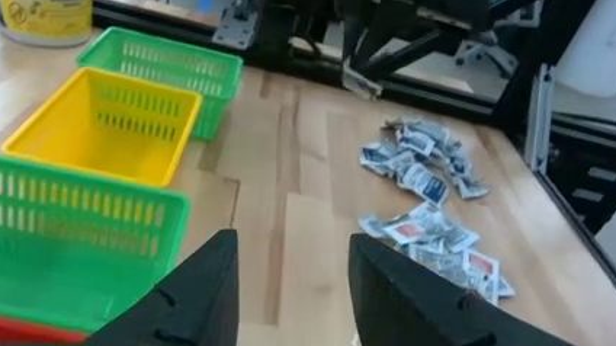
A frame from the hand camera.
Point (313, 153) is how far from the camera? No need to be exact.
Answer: 512 mm.
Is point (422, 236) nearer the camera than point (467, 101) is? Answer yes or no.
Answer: Yes.
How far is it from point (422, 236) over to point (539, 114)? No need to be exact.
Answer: 347 mm.
